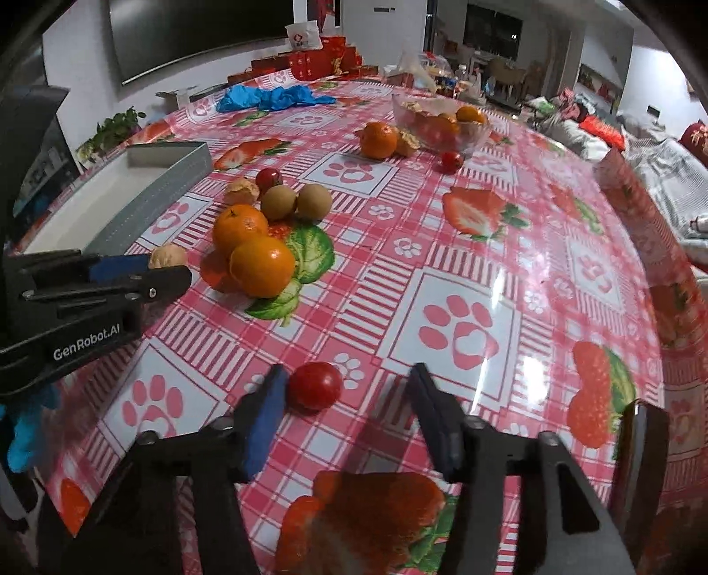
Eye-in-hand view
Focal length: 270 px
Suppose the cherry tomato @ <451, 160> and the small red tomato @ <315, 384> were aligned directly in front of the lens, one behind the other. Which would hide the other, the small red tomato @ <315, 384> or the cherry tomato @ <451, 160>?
The small red tomato.
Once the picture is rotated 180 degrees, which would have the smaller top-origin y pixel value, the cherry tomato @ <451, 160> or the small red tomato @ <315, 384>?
The small red tomato.
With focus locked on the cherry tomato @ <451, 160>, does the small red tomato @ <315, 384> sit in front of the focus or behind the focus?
In front of the focus.
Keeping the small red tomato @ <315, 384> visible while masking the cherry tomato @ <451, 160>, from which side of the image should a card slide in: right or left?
Right.
